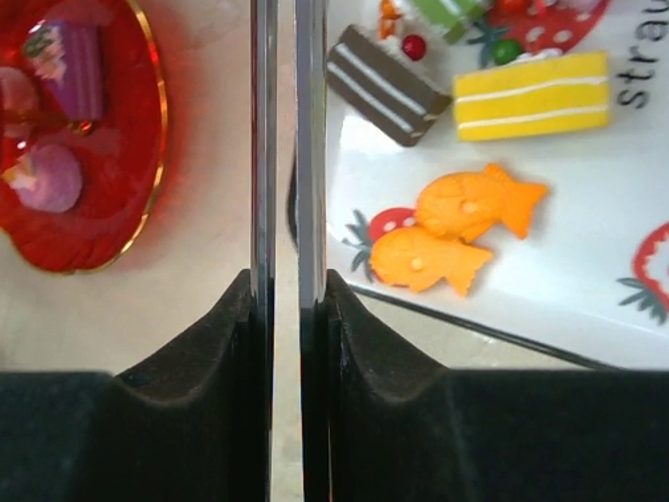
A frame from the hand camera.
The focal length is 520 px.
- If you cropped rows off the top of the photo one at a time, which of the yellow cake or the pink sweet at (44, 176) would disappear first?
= the yellow cake
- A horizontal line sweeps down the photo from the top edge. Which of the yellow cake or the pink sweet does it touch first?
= the yellow cake
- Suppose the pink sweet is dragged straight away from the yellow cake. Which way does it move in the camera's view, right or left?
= left
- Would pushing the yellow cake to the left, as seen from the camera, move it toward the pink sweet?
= yes
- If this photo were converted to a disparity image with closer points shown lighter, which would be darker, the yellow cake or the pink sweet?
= the pink sweet
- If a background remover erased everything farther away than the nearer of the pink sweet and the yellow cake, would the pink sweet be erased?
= yes
